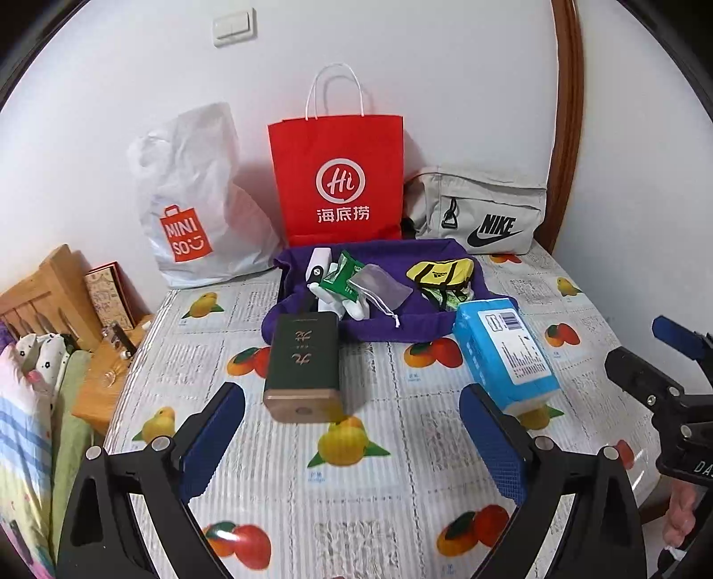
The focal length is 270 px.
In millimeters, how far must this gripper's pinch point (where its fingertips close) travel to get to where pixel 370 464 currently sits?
181

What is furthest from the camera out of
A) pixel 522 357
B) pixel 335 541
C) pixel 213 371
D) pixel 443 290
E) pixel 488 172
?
pixel 488 172

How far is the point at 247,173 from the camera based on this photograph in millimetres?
512

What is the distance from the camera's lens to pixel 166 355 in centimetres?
36.3

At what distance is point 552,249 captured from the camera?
26.34 inches

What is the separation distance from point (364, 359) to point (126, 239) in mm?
709

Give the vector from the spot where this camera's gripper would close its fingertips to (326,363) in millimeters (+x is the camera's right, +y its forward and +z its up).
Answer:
(-26, 152, -22)

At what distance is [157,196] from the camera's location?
0.33 metres

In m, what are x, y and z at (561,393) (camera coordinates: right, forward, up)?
(0.299, 0.294, -0.120)

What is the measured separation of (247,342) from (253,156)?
393 millimetres

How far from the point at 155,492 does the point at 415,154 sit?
2.148 feet

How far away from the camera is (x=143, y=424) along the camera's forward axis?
0.27 metres

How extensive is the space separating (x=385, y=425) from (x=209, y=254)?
0.38 meters

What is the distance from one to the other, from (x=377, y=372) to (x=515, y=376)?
0.17 metres

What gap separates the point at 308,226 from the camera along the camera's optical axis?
0.50m

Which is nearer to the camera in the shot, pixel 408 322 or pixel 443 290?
pixel 408 322

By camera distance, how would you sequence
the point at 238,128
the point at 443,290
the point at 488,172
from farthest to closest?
1. the point at 488,172
2. the point at 238,128
3. the point at 443,290

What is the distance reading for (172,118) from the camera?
0.839 feet

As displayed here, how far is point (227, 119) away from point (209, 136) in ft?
0.14

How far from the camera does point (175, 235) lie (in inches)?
15.11

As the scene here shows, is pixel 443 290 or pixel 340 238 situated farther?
pixel 340 238

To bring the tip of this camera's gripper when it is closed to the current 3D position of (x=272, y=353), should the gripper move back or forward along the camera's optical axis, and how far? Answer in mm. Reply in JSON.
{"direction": "forward", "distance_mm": 163}

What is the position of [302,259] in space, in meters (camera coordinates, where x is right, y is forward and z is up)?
(-0.093, 0.502, 0.093)

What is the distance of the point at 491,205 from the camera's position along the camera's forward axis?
0.48 meters

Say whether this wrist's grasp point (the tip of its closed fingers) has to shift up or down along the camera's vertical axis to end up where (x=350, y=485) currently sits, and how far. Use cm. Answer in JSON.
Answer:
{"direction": "down", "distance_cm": 14.6}

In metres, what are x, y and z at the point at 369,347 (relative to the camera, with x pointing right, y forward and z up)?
(0.023, 0.374, -0.053)

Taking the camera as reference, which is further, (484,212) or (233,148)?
(484,212)
